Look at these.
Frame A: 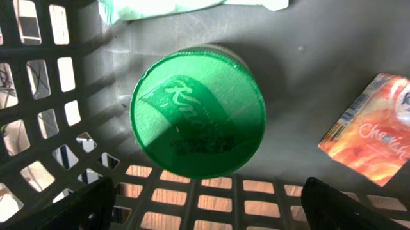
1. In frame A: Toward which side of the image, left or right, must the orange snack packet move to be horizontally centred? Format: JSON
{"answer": "left"}
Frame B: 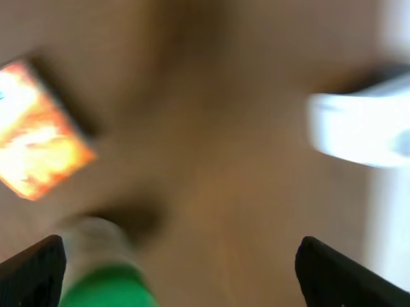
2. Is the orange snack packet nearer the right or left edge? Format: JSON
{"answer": "left"}
